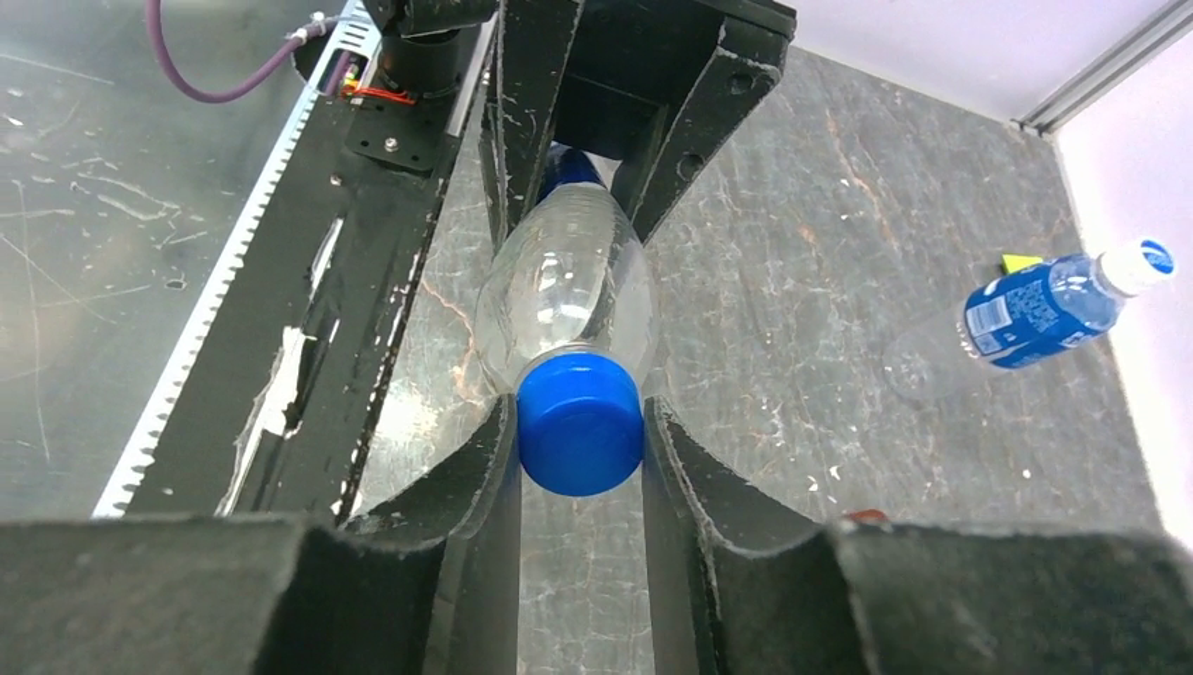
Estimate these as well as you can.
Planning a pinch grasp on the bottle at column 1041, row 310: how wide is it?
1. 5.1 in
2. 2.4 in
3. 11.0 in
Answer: 2
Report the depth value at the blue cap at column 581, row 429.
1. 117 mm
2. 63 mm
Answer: 1
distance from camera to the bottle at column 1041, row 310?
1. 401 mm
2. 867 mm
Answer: 1
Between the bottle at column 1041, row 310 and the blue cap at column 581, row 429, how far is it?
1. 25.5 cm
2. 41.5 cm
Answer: 2
